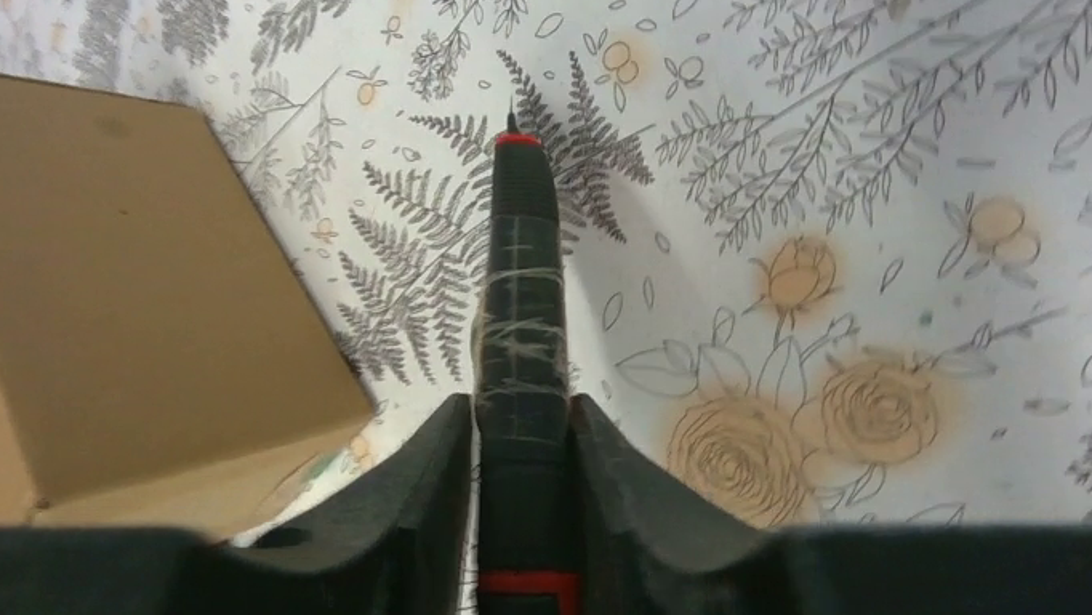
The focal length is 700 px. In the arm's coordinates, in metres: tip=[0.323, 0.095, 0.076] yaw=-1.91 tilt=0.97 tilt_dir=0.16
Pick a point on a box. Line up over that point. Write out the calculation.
Box: pixel (132, 389)
Spot straight below the gripper: (658, 372)
Offset right in the image ≈ -0.129 m
Offset up in the image ≈ -0.004 m
Image right, in the arm's axes = (cos(yaw), sin(yaw)) = (cos(-1.91), sin(-1.91)) = (-0.333, -0.943)
Image up, in the arm's axes = (-sin(yaw), cos(yaw)) = (0.943, -0.333)
Move = offset right · image right + offset up · image up = -0.129 · (-0.333, -0.943) + (-0.004) · (0.943, -0.333) = (0.039, 0.123) m
Goal = tip + move = (0.323, 0.095) + (0.039, 0.123) = (0.362, 0.218) m
Distance to move = √(0.039² + 0.123²) = 0.129 m
Already lined up (within 0.02 m)? 0.129 ≥ 0.02, so no
